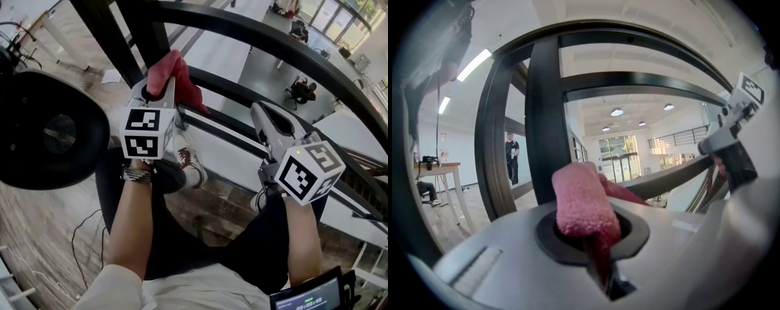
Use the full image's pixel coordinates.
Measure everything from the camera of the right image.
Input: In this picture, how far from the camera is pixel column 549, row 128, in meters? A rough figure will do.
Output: About 0.11 m.
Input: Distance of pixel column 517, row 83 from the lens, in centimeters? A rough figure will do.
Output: About 23 cm.
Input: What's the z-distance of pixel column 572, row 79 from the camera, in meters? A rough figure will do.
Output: About 0.12 m.
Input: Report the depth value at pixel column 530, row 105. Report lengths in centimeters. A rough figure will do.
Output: About 11 cm.
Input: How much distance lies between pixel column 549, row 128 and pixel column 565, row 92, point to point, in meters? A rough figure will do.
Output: About 0.06 m.
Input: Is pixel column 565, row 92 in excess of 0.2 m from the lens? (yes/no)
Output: No.
